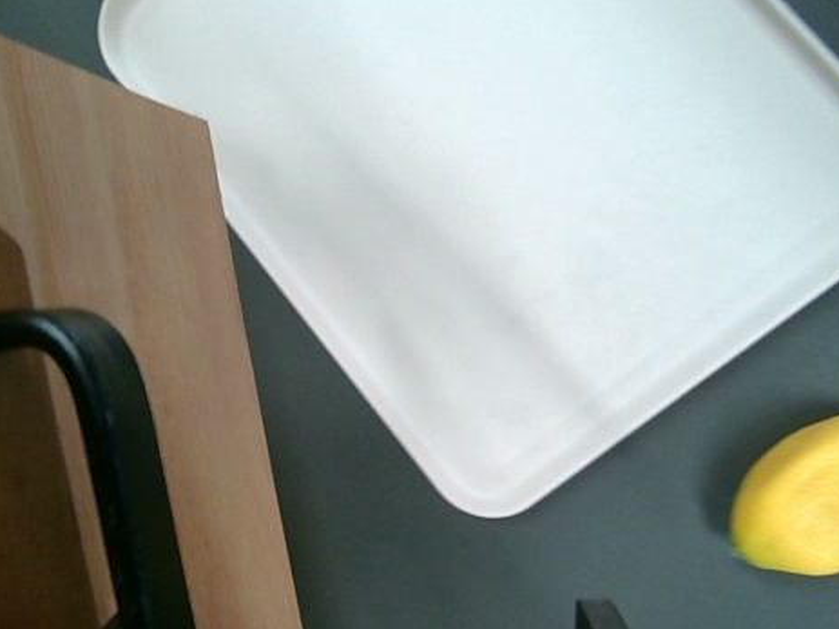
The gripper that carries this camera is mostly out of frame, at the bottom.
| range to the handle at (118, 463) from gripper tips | 67 mm |
